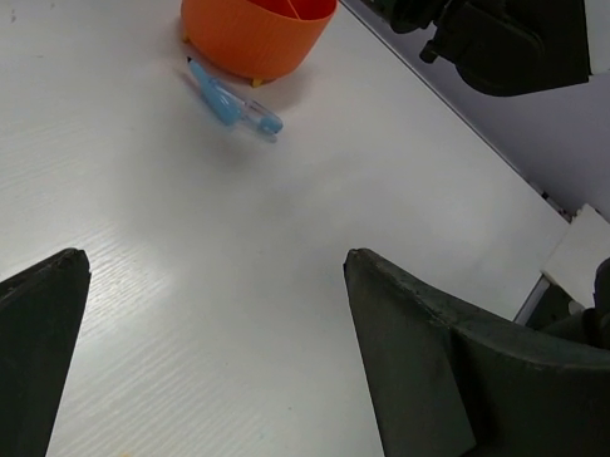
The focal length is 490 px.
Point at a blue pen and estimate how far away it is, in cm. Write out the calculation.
Location: (232, 106)
Edges: (196, 82), (275, 137)
Size in the image = √((275 − 196)² + (137 − 82)²) = 96 px
Physical size ≈ 9.4 cm
Distance = focal length × physical size ÷ size in the image = 490 × 9.4 ÷ 96 = 48.0 cm
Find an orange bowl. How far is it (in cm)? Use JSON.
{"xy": [261, 35], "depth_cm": 45.4}
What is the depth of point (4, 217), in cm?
33.4
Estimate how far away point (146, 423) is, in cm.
29.6
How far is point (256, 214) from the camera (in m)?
0.42
